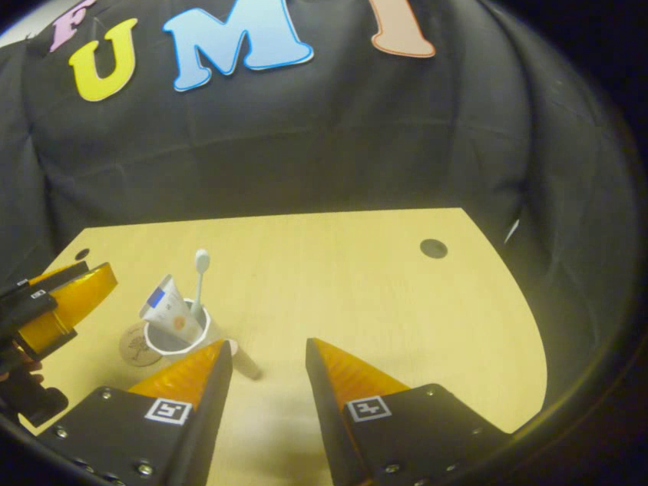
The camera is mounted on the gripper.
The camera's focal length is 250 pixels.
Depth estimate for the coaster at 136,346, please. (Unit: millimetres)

245 mm.

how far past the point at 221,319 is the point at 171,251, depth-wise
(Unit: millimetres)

123 mm.

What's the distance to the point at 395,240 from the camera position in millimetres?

441 mm.

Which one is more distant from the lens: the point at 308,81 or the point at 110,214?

The point at 110,214.

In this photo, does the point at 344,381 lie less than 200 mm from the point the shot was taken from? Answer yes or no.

Yes.

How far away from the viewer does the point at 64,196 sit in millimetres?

569 mm.

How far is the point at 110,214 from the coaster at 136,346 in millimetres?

646 mm.

